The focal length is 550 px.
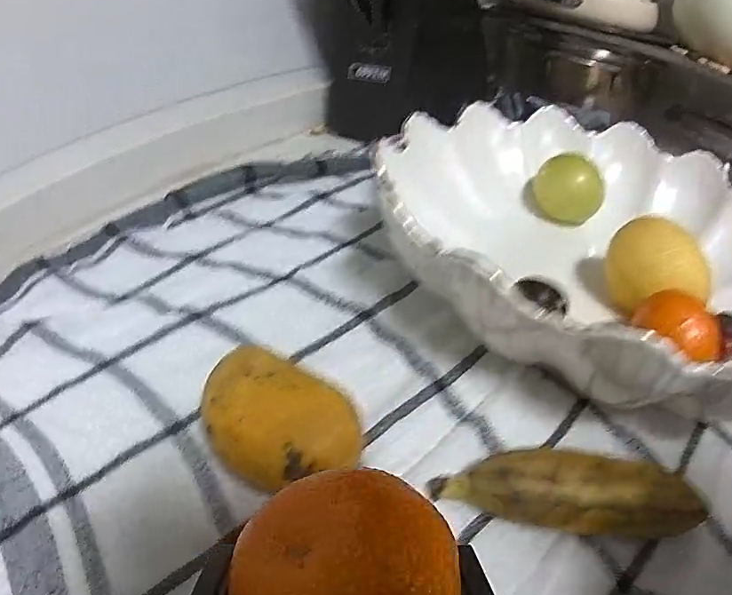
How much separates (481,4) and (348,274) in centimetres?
45.7

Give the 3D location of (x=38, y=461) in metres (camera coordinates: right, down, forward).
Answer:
(-0.142, 0.064, 0.198)

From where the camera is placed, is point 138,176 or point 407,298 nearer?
point 407,298

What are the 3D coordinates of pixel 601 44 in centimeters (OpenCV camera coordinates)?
(25.5, -29.1, 52.0)

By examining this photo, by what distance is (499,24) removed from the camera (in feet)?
1.90

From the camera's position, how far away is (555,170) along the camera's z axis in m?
0.34

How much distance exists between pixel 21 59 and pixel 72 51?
40 mm

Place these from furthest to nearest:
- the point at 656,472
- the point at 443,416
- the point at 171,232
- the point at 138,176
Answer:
1. the point at 138,176
2. the point at 171,232
3. the point at 443,416
4. the point at 656,472

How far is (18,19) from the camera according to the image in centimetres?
28.9

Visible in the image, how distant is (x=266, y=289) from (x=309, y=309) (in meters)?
0.03

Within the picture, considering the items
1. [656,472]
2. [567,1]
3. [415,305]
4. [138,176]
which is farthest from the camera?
[567,1]

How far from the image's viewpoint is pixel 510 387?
0.24 meters

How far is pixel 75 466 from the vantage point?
197 mm

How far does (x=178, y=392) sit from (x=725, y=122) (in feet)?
2.44

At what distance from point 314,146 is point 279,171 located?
0.10 meters

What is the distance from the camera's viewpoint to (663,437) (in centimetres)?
21.5

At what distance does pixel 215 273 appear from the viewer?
0.31m

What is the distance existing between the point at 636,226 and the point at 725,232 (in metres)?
0.13

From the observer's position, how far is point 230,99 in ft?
1.50

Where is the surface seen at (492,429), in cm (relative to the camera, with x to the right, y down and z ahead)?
(5.3, 5.3, 21.8)

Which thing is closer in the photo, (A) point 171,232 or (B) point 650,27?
(A) point 171,232

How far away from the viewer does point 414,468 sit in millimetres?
200

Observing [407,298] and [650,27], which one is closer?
[407,298]
